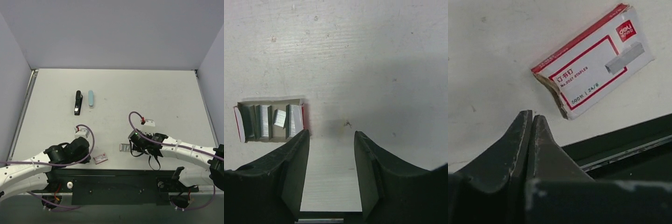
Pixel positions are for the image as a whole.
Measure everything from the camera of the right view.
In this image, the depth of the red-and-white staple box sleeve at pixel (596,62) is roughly 17.9 cm.
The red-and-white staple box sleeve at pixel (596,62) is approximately 4.0 cm in width.
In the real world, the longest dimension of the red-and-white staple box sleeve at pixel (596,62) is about 6.3 cm.
